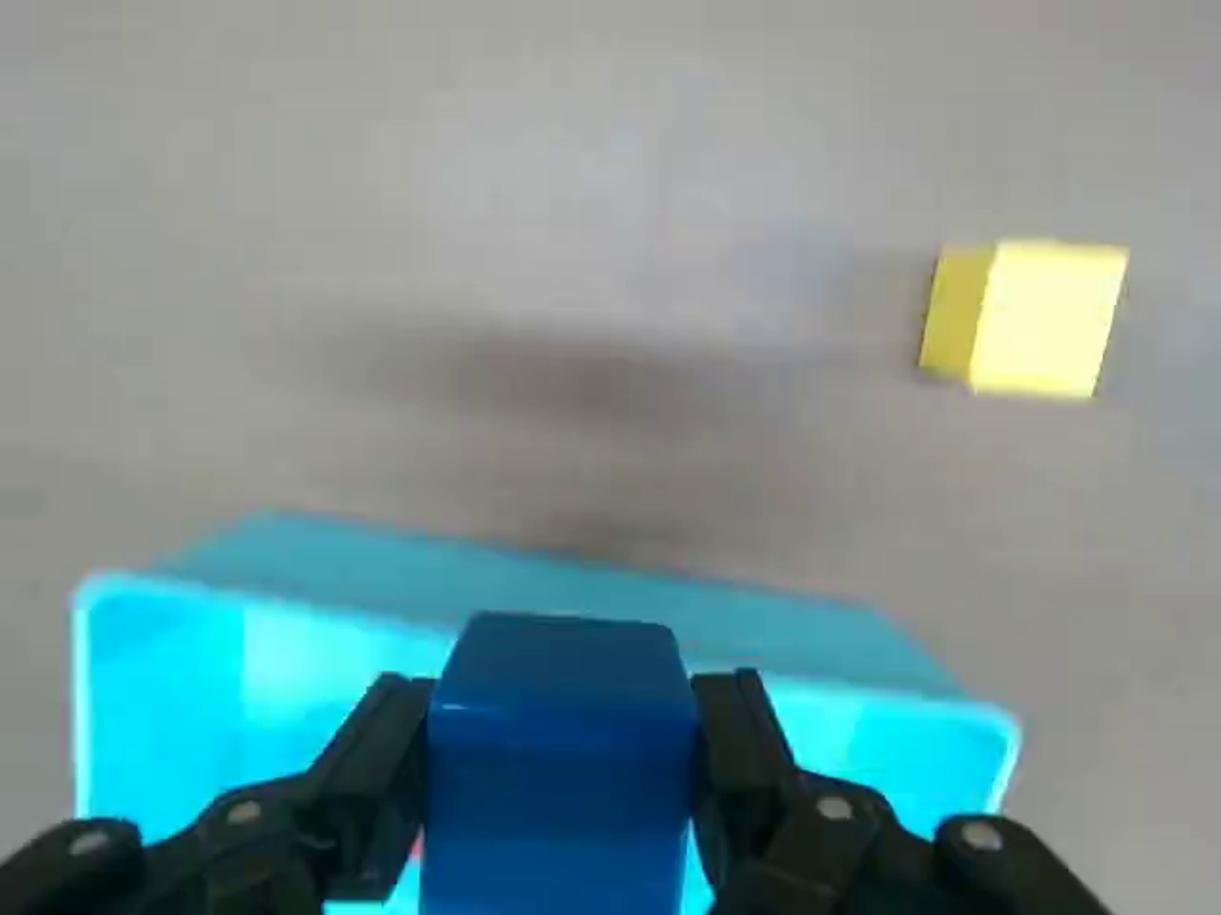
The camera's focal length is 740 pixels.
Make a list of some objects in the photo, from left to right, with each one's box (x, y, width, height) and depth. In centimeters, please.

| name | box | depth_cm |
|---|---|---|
| light blue plastic bin | [72, 513, 949, 328] | 33.6 |
| yellow cube | [920, 240, 208, 158] | 26.8 |

